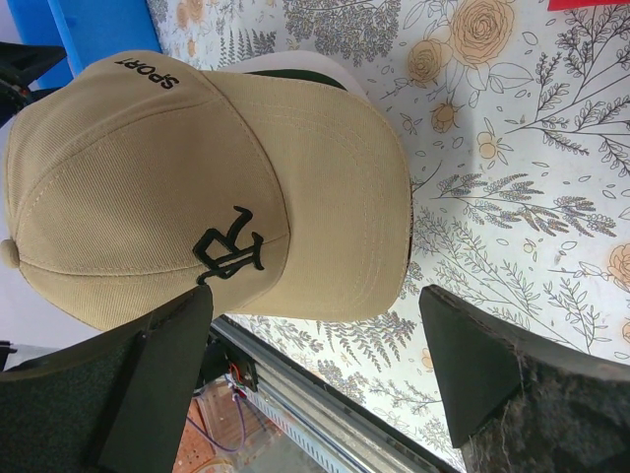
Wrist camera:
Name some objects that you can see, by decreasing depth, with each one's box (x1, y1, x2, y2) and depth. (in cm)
- blue plastic bin: [9, 0, 161, 87]; 48.2 cm
- beige baseball cap: [1, 51, 410, 330]; 19.4 cm

